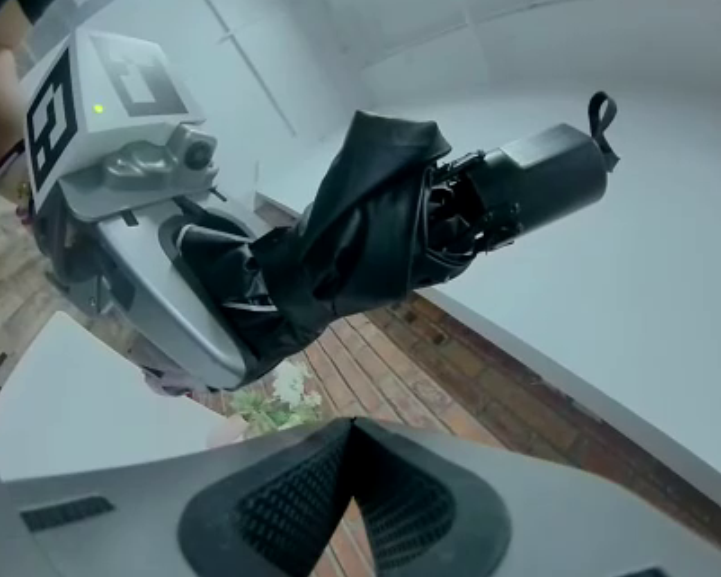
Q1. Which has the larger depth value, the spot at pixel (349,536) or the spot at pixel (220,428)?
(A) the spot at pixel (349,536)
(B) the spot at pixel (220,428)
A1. B

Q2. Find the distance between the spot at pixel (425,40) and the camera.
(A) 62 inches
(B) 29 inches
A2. A

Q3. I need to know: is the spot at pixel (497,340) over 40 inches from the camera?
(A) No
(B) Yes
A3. A

